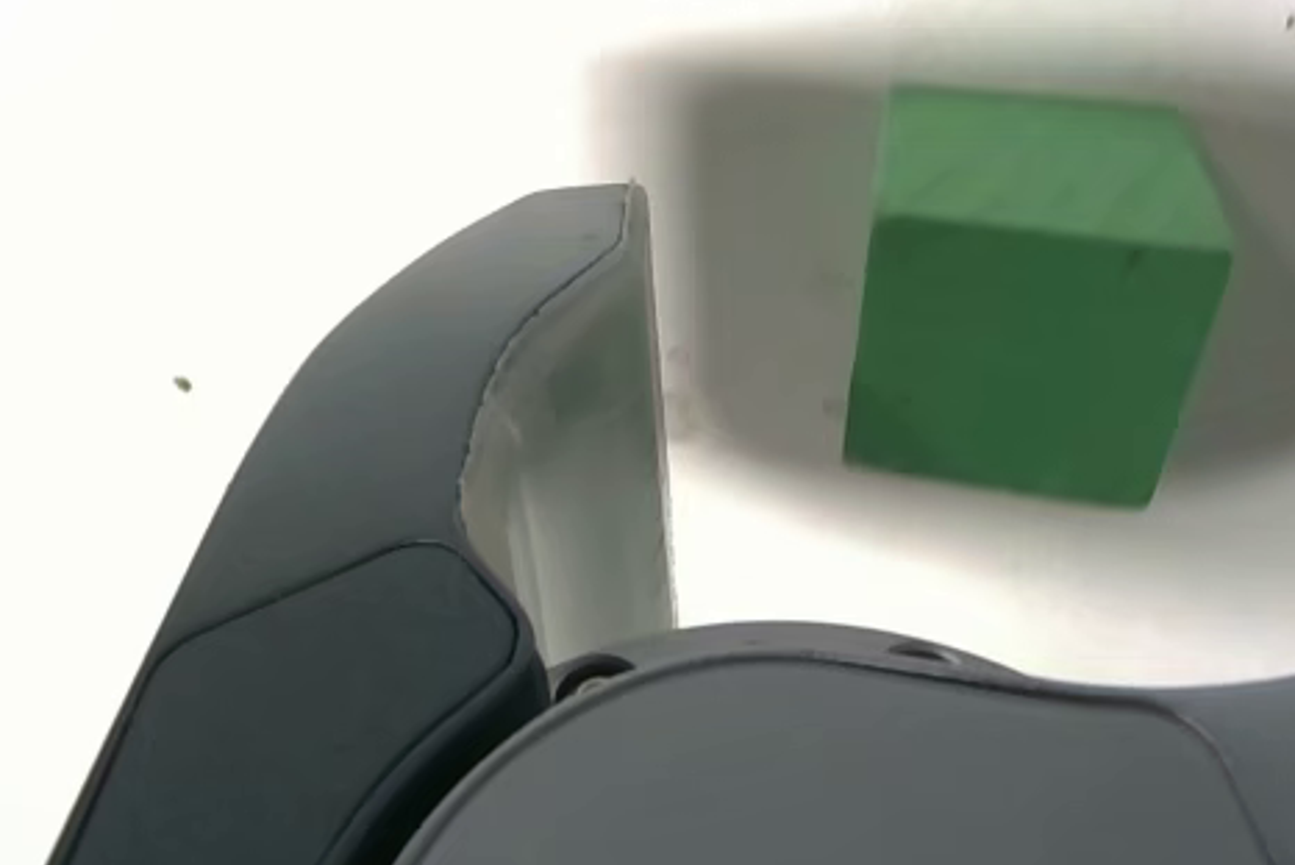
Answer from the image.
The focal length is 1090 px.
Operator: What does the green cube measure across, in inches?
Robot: 1.5 inches
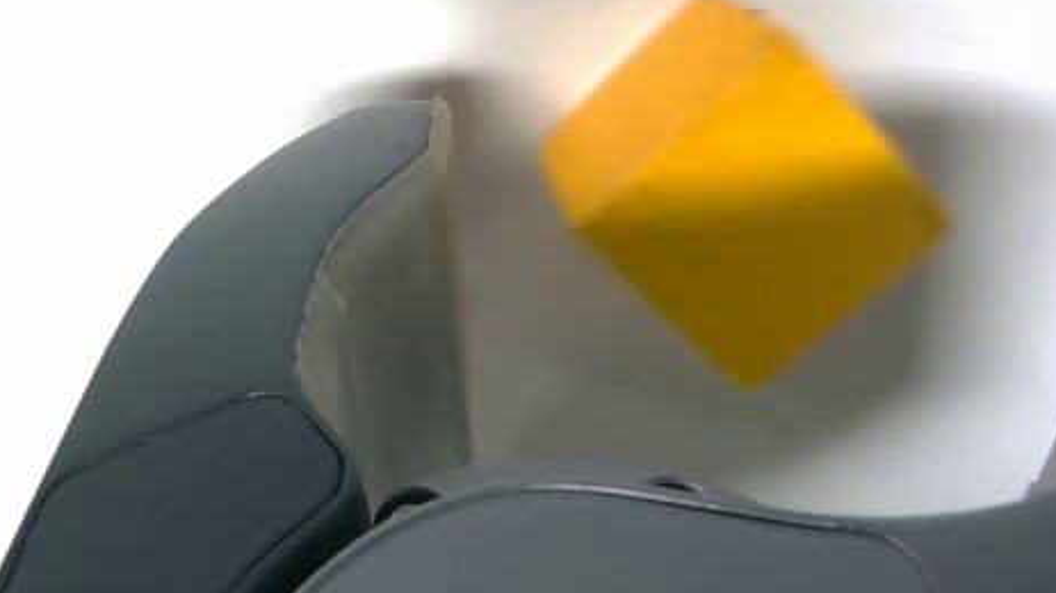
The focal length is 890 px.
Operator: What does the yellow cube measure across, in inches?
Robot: 2.1 inches
